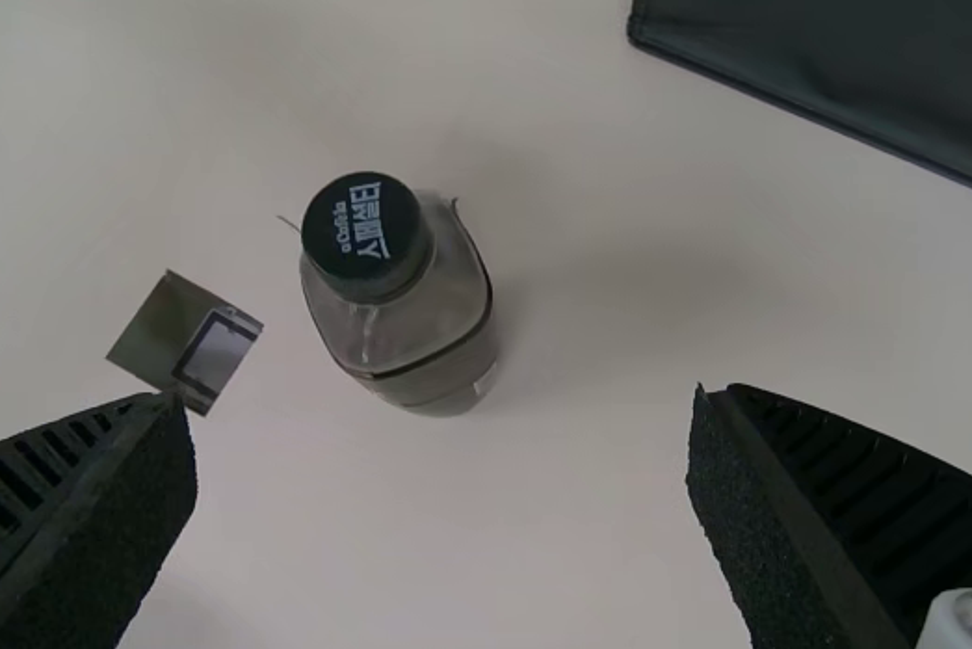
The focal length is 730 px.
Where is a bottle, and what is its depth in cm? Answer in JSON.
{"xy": [394, 278], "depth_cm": 22.7}
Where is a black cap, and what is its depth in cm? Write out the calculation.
Position in the image: (367, 237)
Edge pixels: (330, 184), (404, 286)
Size in pixels = sqrt((404 - 330)**2 + (286 - 184)**2) = 126 px
Physical size ~ 4.0 cm
Distance = focal length * physical size / size in pixels = 730 * 4.0 / 126 = 23.2 cm
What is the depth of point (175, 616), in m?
0.359
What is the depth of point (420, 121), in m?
0.421
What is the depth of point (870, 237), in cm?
38.2
